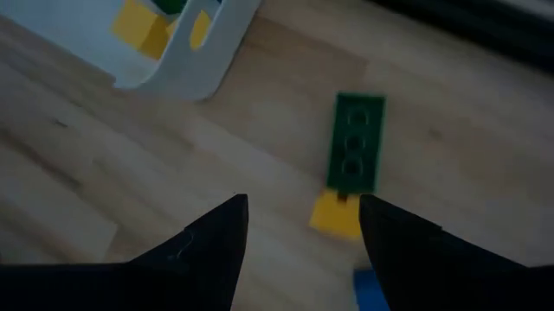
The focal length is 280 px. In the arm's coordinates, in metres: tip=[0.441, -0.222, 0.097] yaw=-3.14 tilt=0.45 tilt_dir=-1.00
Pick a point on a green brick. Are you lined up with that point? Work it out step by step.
Green brick: at (355, 153)
Where the gripper would land: (324, 187)
Offset right in the picture ≈ 0.019 m
Offset up in the picture ≈ 0.022 m
Picture right, in the arm's axes = (cos(yaw), sin(yaw)) = (cos(-3.14), sin(-3.14)) = (-1.000, -0.002)
Picture up, in the arm's axes = (-sin(yaw), cos(yaw)) = (0.002, -1.000)
Move = offset right × picture right + offset up × picture up = 0.019 × (-1.000, -0.002) + 0.022 × (0.002, -1.000) = (-0.019, -0.022) m
New position = tip + move = (0.441, -0.222) + (-0.019, -0.022) = (0.422, -0.244) m
Distance to move = √((-0.019)² + (-0.022)²) = 0.029 m
Lined up (within 0.02 m)? 0.029 ≥ 0.02, so no
